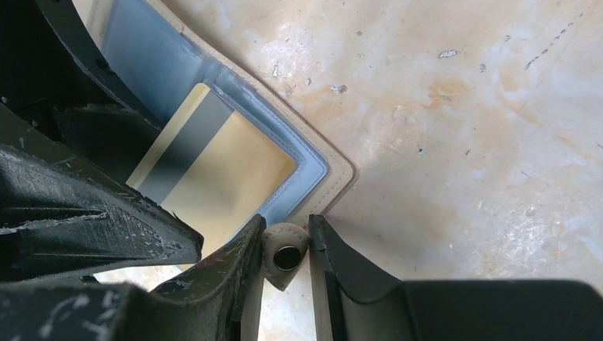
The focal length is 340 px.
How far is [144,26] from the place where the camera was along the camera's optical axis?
16.5 cm

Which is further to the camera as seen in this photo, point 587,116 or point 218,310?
point 587,116

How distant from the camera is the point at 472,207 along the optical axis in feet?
0.416

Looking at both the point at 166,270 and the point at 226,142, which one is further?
the point at 166,270

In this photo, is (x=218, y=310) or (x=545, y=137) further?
(x=545, y=137)

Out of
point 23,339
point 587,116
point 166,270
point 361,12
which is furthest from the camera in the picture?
point 166,270

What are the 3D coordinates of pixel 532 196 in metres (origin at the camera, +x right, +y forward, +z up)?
(0.081, 0.119, -0.009)

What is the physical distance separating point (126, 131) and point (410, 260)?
0.133m

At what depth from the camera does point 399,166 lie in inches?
5.35

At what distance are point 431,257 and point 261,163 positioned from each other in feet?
0.263

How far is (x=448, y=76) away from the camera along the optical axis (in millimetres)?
126

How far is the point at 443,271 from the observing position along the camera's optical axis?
133mm

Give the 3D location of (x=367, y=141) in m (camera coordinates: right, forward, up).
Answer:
(0.027, 0.140, 0.012)

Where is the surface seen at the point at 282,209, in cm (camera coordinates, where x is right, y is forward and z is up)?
(-0.9, 15.3, -1.8)

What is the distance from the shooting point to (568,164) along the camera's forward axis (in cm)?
11.4

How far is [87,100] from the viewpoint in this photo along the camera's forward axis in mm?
143

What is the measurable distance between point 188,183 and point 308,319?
0.085 m

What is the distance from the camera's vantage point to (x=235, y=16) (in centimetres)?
15.9

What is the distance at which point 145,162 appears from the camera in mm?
148

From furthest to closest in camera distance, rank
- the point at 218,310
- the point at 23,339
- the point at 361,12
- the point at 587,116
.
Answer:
1. the point at 361,12
2. the point at 587,116
3. the point at 218,310
4. the point at 23,339

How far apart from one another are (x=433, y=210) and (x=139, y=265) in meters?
0.115

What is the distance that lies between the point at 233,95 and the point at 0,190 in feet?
0.298

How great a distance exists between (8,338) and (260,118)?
4.99 inches
